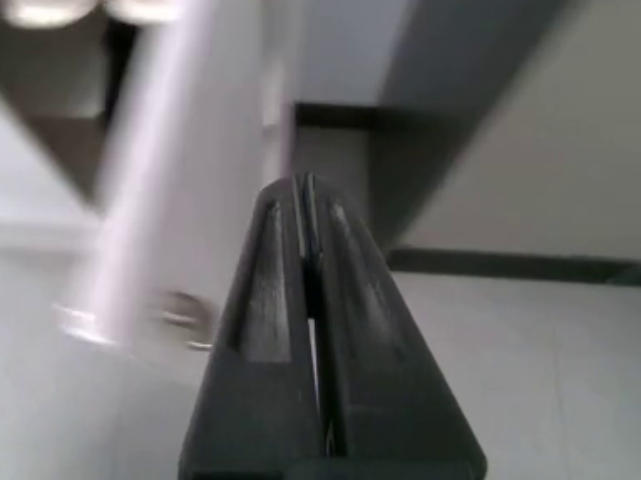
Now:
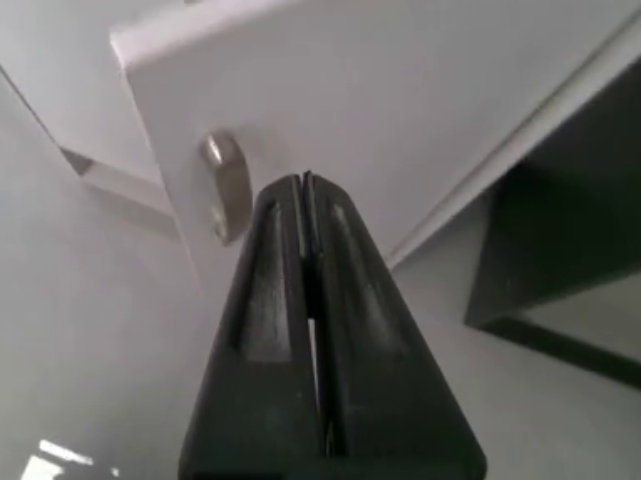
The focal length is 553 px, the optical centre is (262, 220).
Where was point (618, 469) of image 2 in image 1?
[539, 356]
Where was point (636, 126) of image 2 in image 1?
[424, 49]
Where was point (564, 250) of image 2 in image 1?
[405, 174]
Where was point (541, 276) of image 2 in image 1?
[397, 204]
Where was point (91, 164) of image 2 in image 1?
out of view
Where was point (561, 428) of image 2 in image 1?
[481, 336]
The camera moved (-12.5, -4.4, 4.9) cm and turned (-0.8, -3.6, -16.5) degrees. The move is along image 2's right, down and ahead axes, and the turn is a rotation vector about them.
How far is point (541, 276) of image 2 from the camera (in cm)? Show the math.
Same point in image 1: (397, 204)
Lens distortion: small
With the camera's turn undone = (397, 204) rotated by (0.8, 3.6, 16.5) degrees = (434, 241)
Shift in x = 434 − 541 = -107 px
Pixels from centre = 434 − 262 = 172 px
Depth = (focal length × move right − pixels from centre × move ahead) ÷ shift = (553 × (-12.5) − 172 × 4.9) ÷ (-107) = (-6912.5 − 842.8) ÷ (-107) = -7755.3 ÷ (-107) = 72.5 cm
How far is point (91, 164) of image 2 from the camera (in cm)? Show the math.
Same point in image 1: out of view, so can't triangulate
Depth by eye ≈ 100.8 cm
